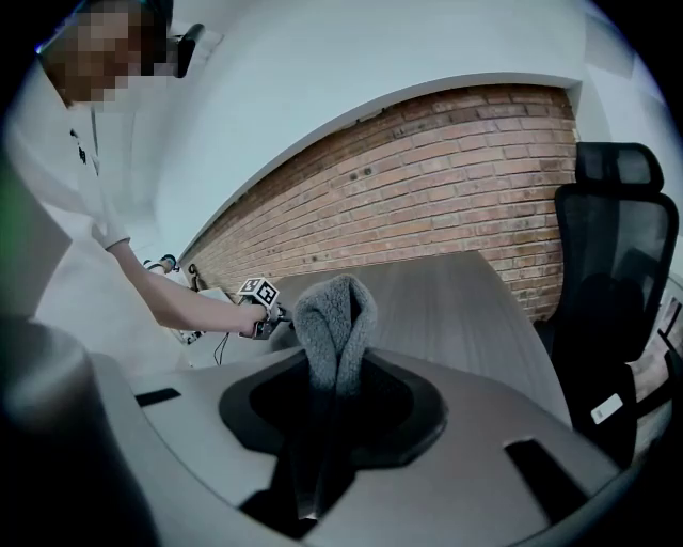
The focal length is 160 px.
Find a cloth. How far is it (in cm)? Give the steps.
Position in the image: (335, 314)
Opposite edges: (294, 324), (368, 341)
Span in the image = sqrt((368 - 294)**2 + (341 - 324)**2) = 76 px
Actual span ~ 4.8 cm
Distance = focal length * actual span / span in the image = 160 * 4.8 / 76 = 10.1 cm
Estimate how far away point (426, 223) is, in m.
0.66
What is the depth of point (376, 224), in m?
0.76
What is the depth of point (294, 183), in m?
0.85
